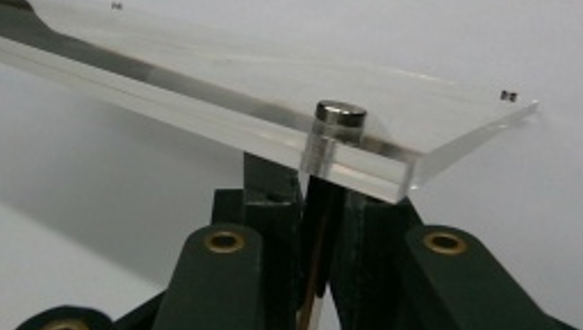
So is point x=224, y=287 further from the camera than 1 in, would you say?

Yes

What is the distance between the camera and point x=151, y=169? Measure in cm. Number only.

26.7

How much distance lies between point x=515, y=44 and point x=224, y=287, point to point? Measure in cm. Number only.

31.0

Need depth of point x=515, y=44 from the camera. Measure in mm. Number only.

317

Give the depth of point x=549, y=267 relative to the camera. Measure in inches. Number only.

7.8

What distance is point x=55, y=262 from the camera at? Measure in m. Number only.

0.226

